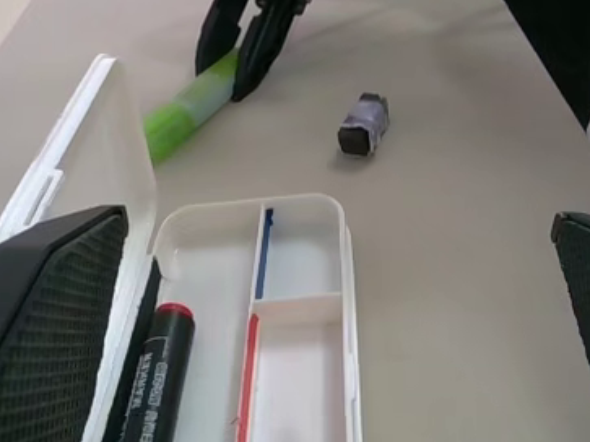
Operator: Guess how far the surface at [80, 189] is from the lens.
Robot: 0.215 m
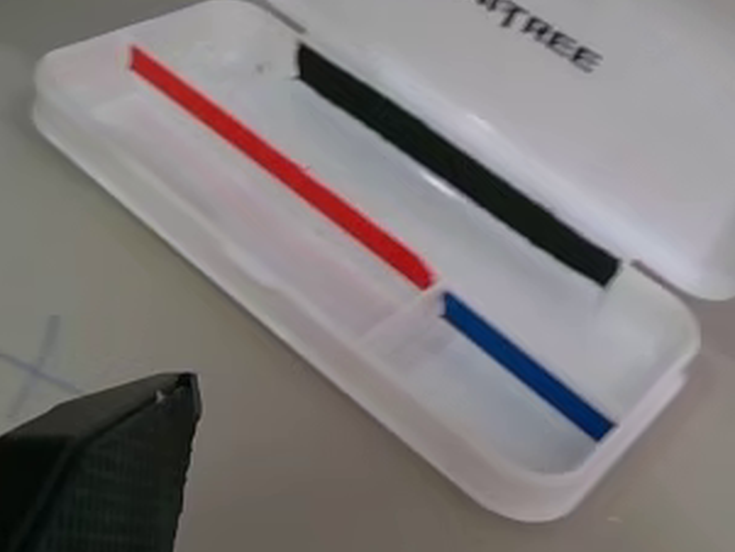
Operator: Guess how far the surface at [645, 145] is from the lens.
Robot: 0.243 m
